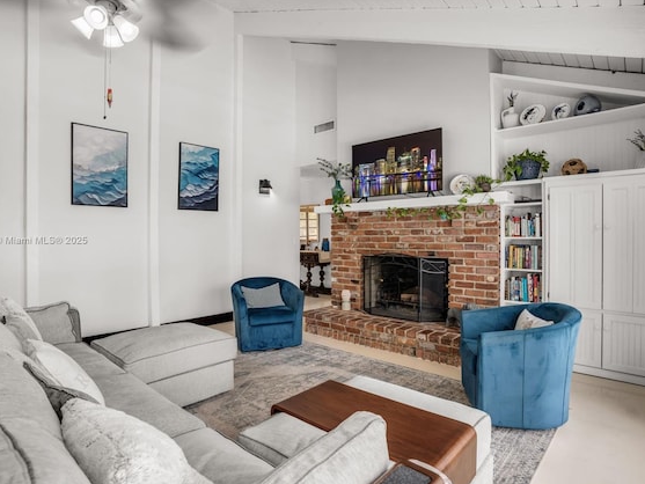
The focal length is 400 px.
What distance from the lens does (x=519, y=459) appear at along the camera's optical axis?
2.25 m

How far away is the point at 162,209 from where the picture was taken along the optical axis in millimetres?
4833

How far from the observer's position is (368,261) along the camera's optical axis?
5011mm

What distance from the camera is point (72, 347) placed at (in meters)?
2.52

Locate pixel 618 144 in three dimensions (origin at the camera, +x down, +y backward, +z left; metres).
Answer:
(-0.87, -3.66, -2.64)

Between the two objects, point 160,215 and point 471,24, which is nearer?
point 471,24

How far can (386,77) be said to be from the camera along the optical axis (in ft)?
16.1

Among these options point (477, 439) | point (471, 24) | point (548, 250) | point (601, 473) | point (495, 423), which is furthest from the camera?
point (548, 250)

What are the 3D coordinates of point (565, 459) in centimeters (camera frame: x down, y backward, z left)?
(120, -227, -134)

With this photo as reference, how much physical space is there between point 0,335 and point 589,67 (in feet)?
15.7

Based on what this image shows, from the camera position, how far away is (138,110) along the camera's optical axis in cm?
458

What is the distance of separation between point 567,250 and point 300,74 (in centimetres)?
467

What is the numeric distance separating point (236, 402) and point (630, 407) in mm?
2799

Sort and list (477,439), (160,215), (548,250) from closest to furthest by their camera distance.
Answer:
1. (477,439)
2. (548,250)
3. (160,215)

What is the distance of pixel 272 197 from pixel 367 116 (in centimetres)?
194

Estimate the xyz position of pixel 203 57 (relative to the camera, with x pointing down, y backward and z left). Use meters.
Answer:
(-2.38, -5.12, 1.54)

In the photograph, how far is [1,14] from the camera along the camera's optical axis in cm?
366

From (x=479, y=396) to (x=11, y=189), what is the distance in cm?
436

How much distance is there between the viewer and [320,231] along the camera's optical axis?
863 centimetres

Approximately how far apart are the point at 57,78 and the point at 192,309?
2.98 meters

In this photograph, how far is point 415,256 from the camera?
454 centimetres

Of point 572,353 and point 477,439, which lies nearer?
point 477,439

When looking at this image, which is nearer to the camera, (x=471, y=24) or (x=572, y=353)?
(x=572, y=353)
